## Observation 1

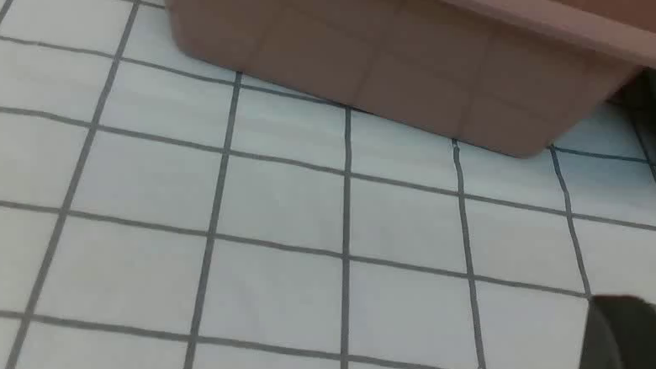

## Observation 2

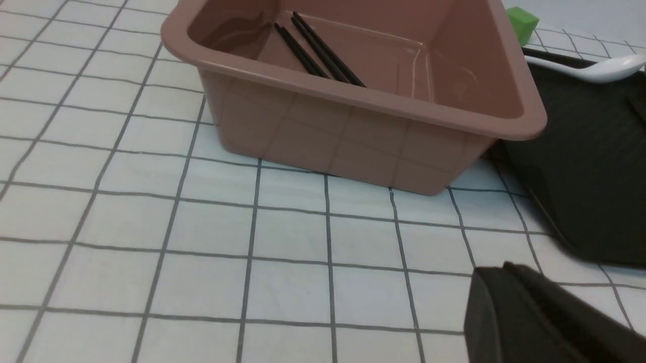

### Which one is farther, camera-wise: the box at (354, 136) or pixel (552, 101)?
pixel (552, 101)

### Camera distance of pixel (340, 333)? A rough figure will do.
24 centimeters

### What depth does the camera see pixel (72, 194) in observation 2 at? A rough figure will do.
27 centimeters

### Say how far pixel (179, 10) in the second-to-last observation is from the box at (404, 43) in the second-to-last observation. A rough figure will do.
9 centimeters

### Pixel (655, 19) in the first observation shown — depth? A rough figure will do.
29 centimeters

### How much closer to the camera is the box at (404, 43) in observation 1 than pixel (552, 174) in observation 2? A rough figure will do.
9 centimeters

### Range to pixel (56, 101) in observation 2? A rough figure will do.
33 centimeters

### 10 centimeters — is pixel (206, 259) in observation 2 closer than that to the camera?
no

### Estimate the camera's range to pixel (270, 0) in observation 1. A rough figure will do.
27 centimeters

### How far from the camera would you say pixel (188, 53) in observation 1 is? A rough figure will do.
31 centimeters

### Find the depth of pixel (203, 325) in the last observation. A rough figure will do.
23 centimeters

